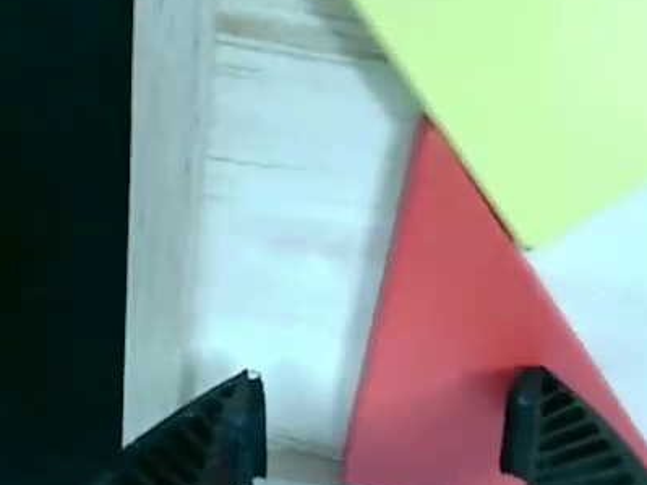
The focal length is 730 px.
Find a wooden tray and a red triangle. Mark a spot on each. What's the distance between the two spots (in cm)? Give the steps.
Wooden tray: pixel (276, 117), depth ~ 12.0 cm
Red triangle: pixel (466, 315), depth ~ 12.9 cm
Difference across the image ~ 4.6 cm
Depth difference = 12.9 - 12.0 = 0.9 cm
Distance = sqrt(difference across the image**2 + depth difference**2) = sqrt(4.6**2 + 0.9**2) = 4.7 cm
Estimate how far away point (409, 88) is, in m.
0.116
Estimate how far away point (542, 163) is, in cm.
11.3
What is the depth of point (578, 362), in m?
0.133
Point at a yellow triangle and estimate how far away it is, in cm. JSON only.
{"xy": [586, 39], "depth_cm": 10.4}
